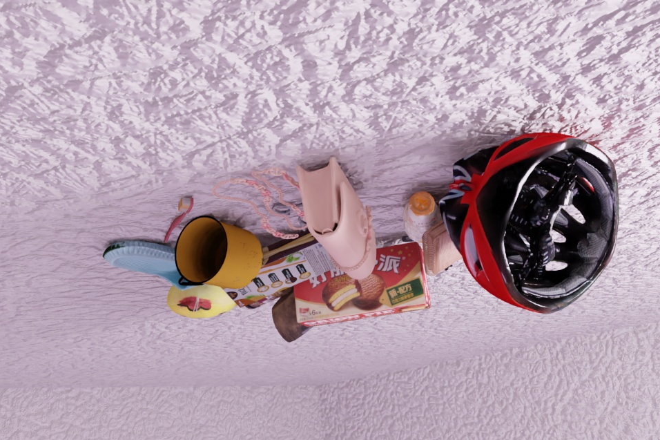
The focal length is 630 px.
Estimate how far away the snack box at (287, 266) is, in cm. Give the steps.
Edge pixels: (225, 292), (324, 249)
Actual size ≈ 17.9 cm
Apparent size = sqrt((324 - 225)^2 + (292 - 249)^2) = 108 px
Depth = focal length * actual size / apparent size = 630 * 17.9 / 108 = 104.4 cm
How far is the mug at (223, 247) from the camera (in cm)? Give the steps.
Edge pixels: (174, 252), (262, 252)
Actual size ≈ 13.5 cm
Apparent size = 262 - 174 = 88 px
Depth = focal length * actual size / apparent size = 630 * 13.5 / 88 = 96.6 cm
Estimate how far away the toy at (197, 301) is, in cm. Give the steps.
Edge pixels: (167, 304), (234, 301)
Actual size ≈ 13.1 cm
Apparent size = sqrt((234 - 167)^2 + (304 - 301)^2) = 67 px
Depth = focal length * actual size / apparent size = 630 * 13.1 / 67 = 123.2 cm
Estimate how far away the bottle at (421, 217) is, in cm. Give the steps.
Edge pixels: (433, 197), (405, 232)
Actual size ≈ 6.6 cm
Apparent size = sqrt((433 - 405)^2 + (232 - 197)^2) = 45 px
Depth = focal length * actual size / apparent size = 630 * 6.6 / 45 = 92.4 cm
